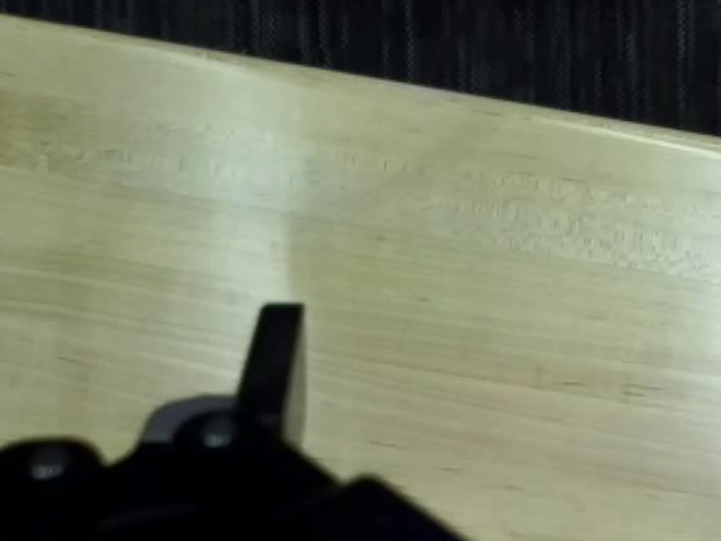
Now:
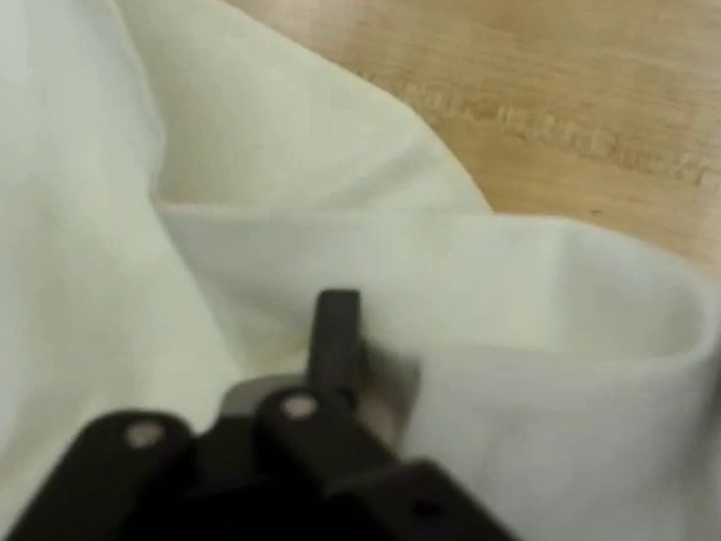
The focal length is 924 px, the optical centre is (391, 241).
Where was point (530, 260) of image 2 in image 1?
out of view
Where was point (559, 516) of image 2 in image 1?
out of view
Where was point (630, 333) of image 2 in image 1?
out of view
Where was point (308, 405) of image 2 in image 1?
on the gripper
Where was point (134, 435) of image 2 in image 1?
on the gripper
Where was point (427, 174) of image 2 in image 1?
out of view
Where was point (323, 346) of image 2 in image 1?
on the gripper
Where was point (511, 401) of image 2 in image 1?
out of view
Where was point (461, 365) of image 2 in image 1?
out of view
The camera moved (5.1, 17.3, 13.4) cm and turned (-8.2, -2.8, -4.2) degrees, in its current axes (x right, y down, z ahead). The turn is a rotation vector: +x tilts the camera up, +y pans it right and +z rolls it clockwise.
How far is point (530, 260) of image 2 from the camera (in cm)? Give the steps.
Same point in image 1: out of view, so can't triangulate
Depth by eye: about 19.0 cm
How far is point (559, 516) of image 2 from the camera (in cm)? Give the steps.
Same point in image 1: out of view, so can't triangulate
Depth by eye: about 17.1 cm
